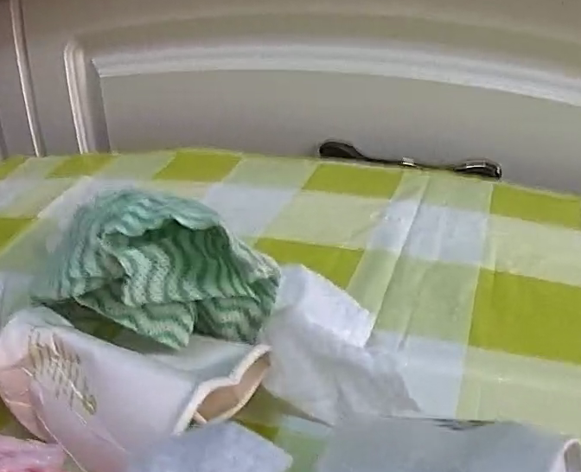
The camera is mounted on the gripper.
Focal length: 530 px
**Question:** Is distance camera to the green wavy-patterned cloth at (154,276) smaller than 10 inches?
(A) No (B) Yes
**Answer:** B

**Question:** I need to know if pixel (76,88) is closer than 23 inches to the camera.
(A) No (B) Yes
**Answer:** B

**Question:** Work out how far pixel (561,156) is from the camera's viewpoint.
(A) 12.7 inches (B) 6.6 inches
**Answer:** A

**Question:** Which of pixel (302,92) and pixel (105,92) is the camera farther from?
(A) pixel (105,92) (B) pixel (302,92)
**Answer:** A

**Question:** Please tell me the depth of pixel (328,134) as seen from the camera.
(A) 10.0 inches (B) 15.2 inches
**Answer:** B

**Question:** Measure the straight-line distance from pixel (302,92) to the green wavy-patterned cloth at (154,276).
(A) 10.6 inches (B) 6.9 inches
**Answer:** A

